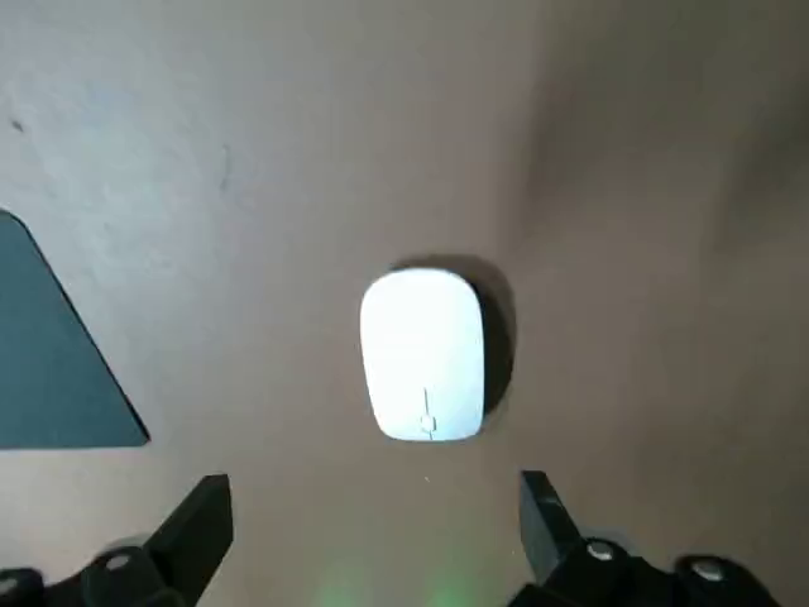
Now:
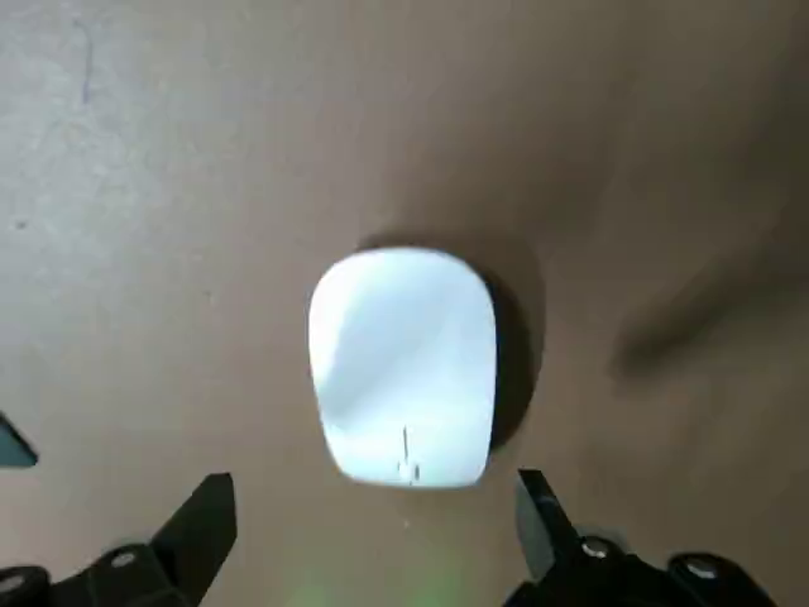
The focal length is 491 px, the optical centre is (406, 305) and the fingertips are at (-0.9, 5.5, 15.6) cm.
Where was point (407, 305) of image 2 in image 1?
[424, 306]
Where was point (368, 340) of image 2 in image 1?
[398, 332]
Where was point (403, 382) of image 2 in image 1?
[422, 359]
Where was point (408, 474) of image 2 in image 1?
[429, 426]
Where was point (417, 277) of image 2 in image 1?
[428, 289]
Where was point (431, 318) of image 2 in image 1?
[440, 314]
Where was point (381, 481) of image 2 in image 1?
[409, 437]
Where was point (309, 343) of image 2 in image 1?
[360, 337]
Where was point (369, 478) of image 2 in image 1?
[401, 435]
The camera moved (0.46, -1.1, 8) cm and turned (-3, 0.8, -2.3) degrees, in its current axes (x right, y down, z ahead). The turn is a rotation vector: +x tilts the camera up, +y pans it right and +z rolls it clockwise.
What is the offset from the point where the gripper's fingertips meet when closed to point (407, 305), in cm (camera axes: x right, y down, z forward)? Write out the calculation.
In image 1: (424, 306)
Lens distortion: small
Corrected for the turn = (424, 306) rotated by (3, -0.8, 2.3) degrees = (418, 281)
Disparity in y = 281 − 305 = -24 px
Pixels from centre = 281 − 305 = -24 px
Depth = (focal length × move down − pixels from centre × move ahead) ÷ disparity = (491 × (-1.1) − (-24) × 8) ÷ (-24) = (-540.1 − (-192)) ÷ (-24) = -348.1 ÷ (-24) = 14.5 cm
Right of the camera = (x − centre x) × depth ÷ focal length = (407 − 406) × 14.5 ÷ 491 = 0.0 cm
Down from the camera = (y − centre y) × depth ÷ focal length = (305 − 305) × 14.5 ÷ 491 = 0.0 cm
Offset = (right, down, depth) − fingertips = (0.0, 0.0, 14.5) − (-0.9, 5.5, 15.6) = (0.9, -5.5, -1.1) cm
Between the fingers? no
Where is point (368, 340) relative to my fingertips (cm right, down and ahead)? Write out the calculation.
In image 1: (398, 332)
Lens distortion: small
Corrected for the turn = (398, 332) rotated by (3, -0.8, 2.3) degrees = (391, 306)
Disparity in y = 306 − 340 = -34 px
Pixels from centre = 306 − 305 = 1 px
Depth = (focal length × move down − pixels from centre × move ahead) ÷ disparity = (491 × (-1.1) − 1 × 8) ÷ (-34) = (-540.1 − 8) ÷ (-34) = -548.1 ÷ (-34) = 16.1 cm
Right of the camera = (x − centre x) × depth ÷ focal length = (368 − 406) × 16.1 ÷ 491 = -1.2 cm
Down from the camera = (y − centre y) × depth ÷ focal length = (340 − 305) × 16.1 ÷ 491 = 1.1 cm
Offset = (right, down, depth) − fingertips = (-1.2, 1.1, 16.1) − (-0.9, 5.5, 15.6) = (-0.3, -4.4, 0.5) cm
Between the fingers? no
